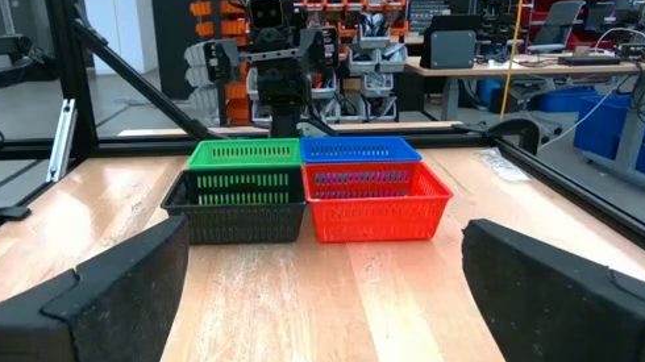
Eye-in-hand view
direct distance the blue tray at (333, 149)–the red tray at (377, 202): 0.188 m
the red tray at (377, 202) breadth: 0.141 m
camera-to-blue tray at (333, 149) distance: 0.607 m
